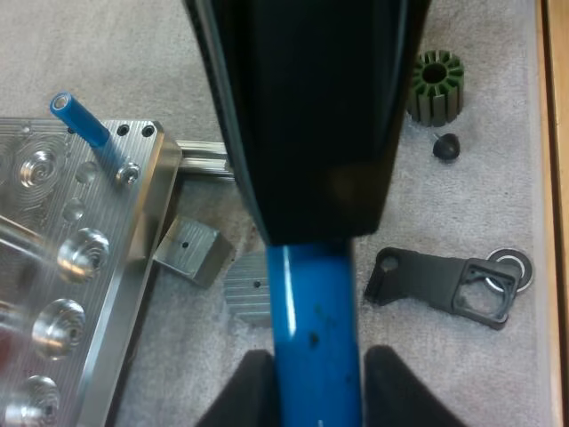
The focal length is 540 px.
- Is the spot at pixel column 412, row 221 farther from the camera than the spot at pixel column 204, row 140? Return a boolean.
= false
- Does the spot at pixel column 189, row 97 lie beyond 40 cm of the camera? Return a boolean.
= true
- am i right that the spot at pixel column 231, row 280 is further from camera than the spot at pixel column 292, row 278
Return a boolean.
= true
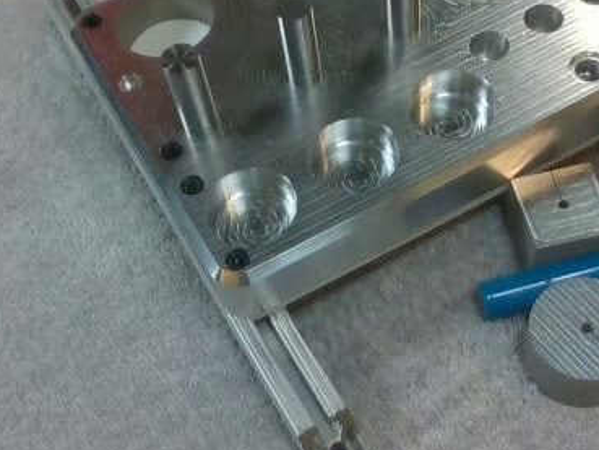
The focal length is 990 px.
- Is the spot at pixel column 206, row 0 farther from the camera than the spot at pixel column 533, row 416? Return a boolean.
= true
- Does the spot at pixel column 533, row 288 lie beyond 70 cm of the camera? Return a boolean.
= false
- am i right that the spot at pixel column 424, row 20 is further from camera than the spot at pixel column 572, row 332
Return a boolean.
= true
